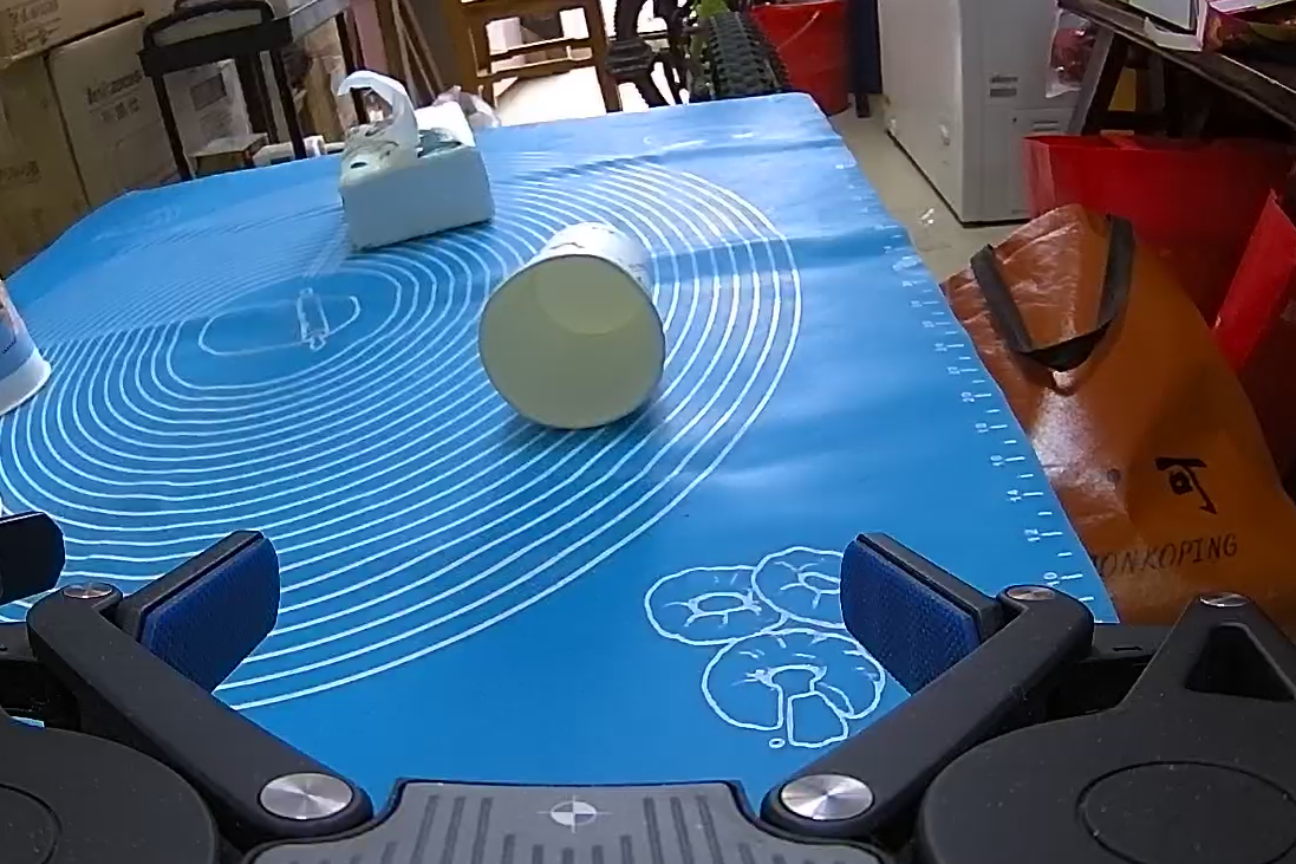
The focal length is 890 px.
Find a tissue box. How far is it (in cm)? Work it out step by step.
Pixel: (434, 193)
Opposite edges: (340, 193), (481, 157)
Apparent size = √((481 - 340)² + (193 - 157)²) = 146 px
Real size ≈ 8.7 cm
Depth = focal length · real size / apparent size = 890 · 8.7 / 146 = 53.0 cm
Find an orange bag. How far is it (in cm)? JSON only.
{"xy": [1137, 416], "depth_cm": 54.7}
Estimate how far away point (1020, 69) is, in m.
1.276
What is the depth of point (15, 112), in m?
0.909
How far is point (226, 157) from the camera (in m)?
1.044
